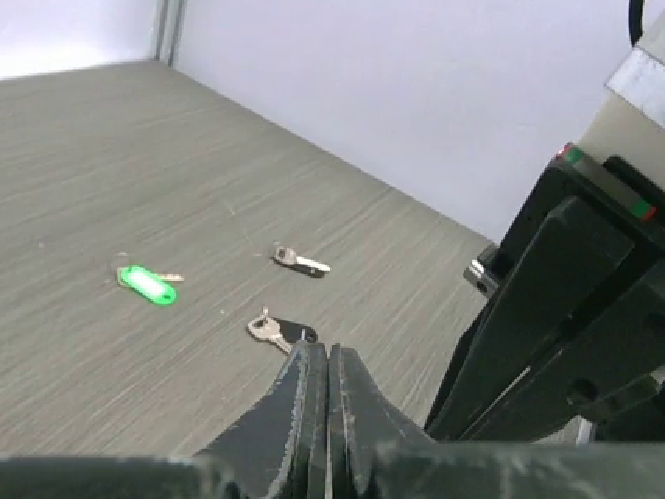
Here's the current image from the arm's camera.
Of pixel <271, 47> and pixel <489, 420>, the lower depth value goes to pixel <489, 420>.
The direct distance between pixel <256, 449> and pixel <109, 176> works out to 0.562 m.
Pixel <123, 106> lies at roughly 0.738 m from the camera.
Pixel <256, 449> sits 0.083 m from the camera.
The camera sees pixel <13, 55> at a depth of 0.727 m.
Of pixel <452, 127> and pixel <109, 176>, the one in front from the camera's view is pixel <109, 176>.
